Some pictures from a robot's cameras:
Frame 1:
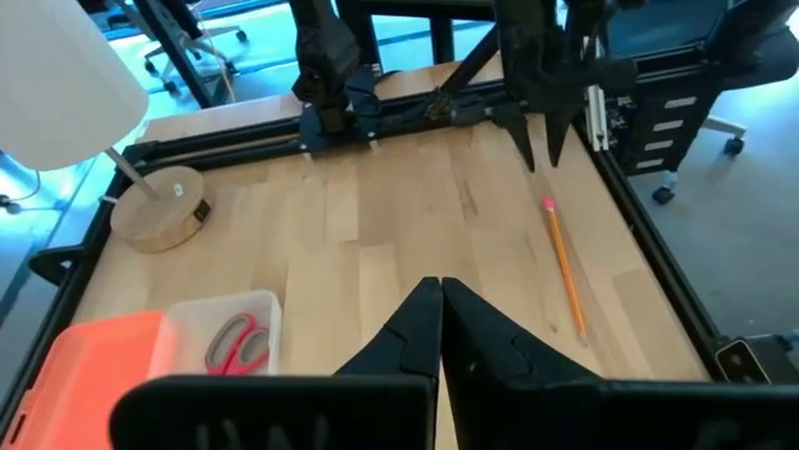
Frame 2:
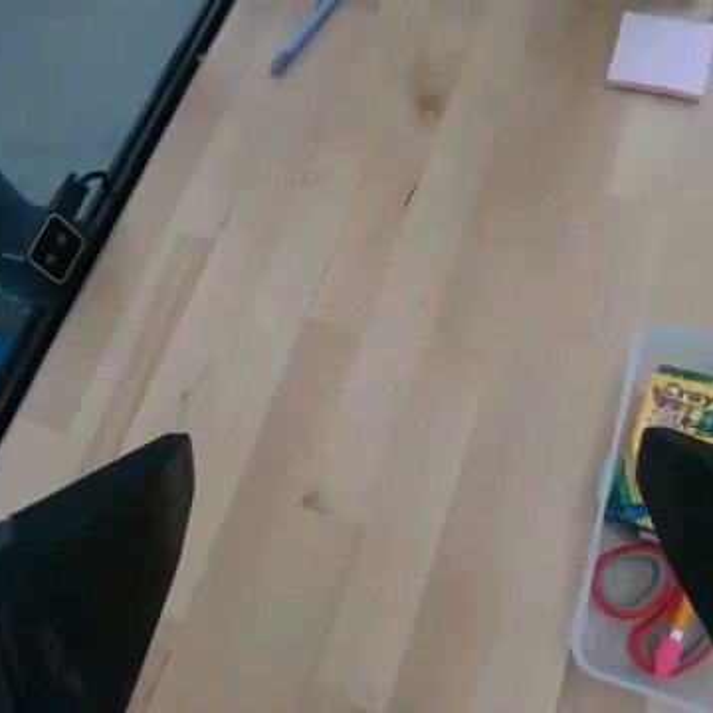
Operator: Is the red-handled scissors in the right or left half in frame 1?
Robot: left
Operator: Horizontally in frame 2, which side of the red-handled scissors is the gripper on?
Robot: left
